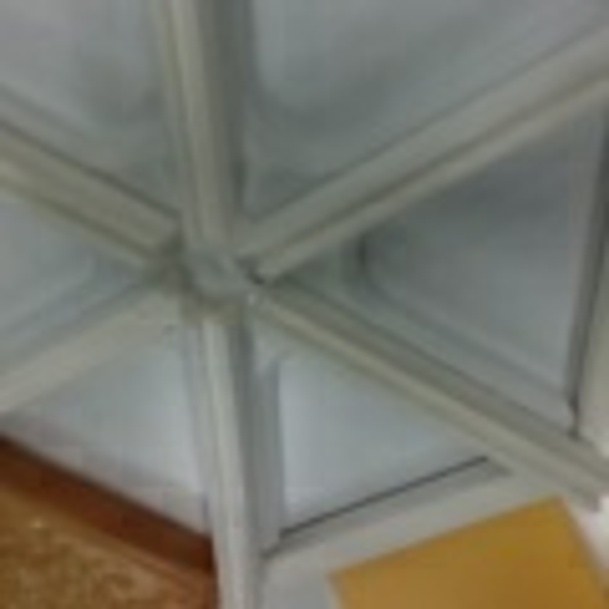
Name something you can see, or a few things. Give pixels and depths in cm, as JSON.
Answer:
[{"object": "hub", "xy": [210, 271], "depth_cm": 14.9}, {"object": "bread slice", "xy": [88, 545], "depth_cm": 19.0}, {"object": "cheese", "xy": [474, 565], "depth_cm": 18.4}]

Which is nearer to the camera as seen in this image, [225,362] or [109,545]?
[225,362]

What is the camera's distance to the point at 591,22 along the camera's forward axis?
12.9cm

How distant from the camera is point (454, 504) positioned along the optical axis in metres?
0.180

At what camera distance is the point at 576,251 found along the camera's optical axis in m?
0.153

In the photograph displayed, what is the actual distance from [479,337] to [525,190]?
0.033 meters

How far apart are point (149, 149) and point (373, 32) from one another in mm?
46

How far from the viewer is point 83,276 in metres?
0.159

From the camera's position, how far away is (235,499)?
0.173m

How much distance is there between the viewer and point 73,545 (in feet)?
0.625

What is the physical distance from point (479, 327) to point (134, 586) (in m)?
0.106

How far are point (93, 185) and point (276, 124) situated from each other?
35mm

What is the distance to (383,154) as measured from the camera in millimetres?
141

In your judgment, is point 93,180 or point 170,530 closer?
point 93,180

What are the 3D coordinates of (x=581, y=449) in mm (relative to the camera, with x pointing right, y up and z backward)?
(54, -26, -168)

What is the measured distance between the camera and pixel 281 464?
0.190 metres

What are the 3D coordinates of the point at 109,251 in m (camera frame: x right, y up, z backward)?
(-0.040, 0.014, -0.142)
